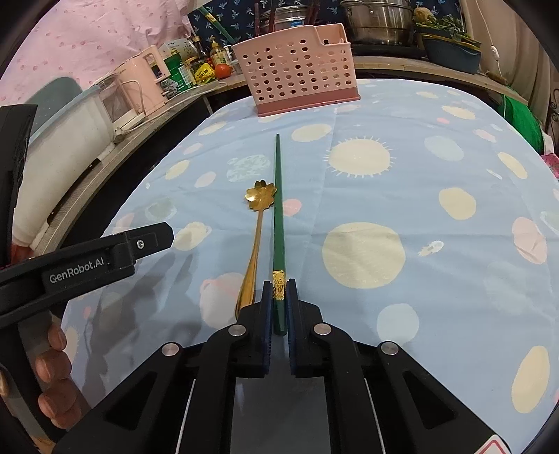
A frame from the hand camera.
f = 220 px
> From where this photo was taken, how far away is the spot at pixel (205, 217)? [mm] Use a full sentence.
Seen from the camera, the spot at pixel (205, 217) lies at a depth of 198 millimetres.
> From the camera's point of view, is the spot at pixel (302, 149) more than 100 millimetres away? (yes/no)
Yes.
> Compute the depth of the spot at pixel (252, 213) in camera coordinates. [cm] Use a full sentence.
The estimated depth of the spot at pixel (252, 213) from the camera is 18.2 centimetres.
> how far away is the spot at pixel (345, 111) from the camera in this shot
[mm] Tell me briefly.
The spot at pixel (345, 111) sits 269 millimetres from the camera.
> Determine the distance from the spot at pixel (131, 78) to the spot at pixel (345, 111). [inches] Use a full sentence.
The distance separating the spot at pixel (131, 78) and the spot at pixel (345, 111) is roughly 27.5 inches.
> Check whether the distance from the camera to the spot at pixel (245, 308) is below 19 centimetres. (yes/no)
Yes.
